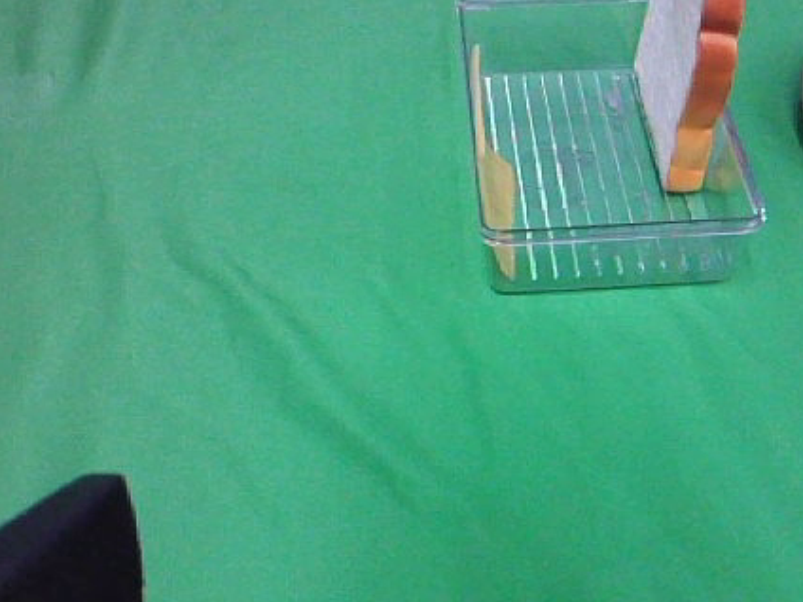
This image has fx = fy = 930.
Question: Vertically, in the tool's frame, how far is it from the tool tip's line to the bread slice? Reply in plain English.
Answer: In the gripper's frame, the bread slice's up/down displacement from the approach line is 4.2cm up.

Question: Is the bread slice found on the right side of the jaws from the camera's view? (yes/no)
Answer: Yes

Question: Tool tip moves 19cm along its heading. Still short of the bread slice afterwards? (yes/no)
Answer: Yes

